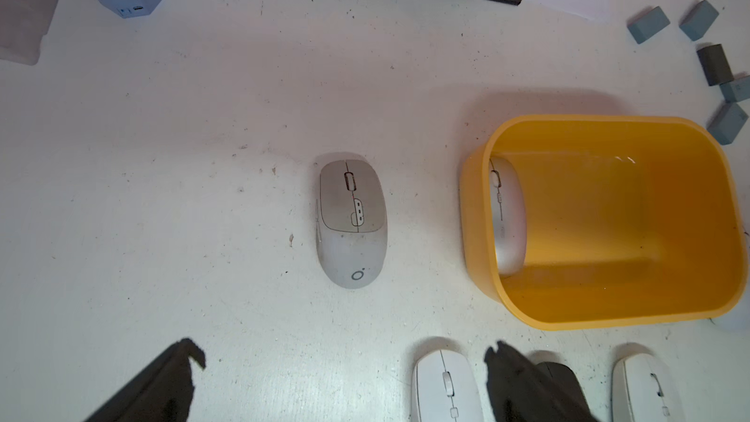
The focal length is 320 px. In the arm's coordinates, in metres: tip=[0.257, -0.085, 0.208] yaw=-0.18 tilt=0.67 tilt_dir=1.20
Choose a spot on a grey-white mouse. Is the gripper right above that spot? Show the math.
Grey-white mouse: at (352, 223)
Spot straight below the gripper: (307, 286)
Error right in the picture ≈ 0.035 m
Error up in the picture ≈ 0.051 m
Picture right, in the arm's axes = (cos(yaw), sin(yaw)) = (cos(-0.18), sin(-0.18)) = (0.984, -0.179)
Picture up, in the arm's axes = (-sin(yaw), cos(yaw)) = (0.179, 0.984)
Move = error right × picture right + error up × picture up = 0.035 × (0.984, -0.179) + 0.051 × (0.179, 0.984) = (0.044, 0.044) m
New position = tip + move = (0.257, -0.085) + (0.044, 0.044) = (0.301, -0.041) m
Distance to move = √(0.044² + 0.044²) = 0.062 m
Lined up (within 0.02 m)? 0.062 ≥ 0.02, so no
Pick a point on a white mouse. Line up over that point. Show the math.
White mouse: at (446, 411)
Spot straight below the gripper: (307, 286)
Error right in the picture ≈ 0.122 m
Error up in the picture ≈ -0.102 m
Picture right, in the arm's axes = (cos(yaw), sin(yaw)) = (cos(-0.18), sin(-0.18)) = (0.984, -0.179)
Picture up, in the arm's axes = (-sin(yaw), cos(yaw)) = (0.179, 0.984)
Move = error right × picture right + error up × picture up = 0.122 × (0.984, -0.179) + (-0.102) × (0.179, 0.984) = (0.102, -0.122) m
New position = tip + move = (0.257, -0.085) + (0.102, -0.122) = (0.359, -0.207) m
Distance to move = √(0.102² + (-0.122)²) = 0.159 m
Lined up already (within 0.02 m)? 0.159 ≥ 0.02, so no
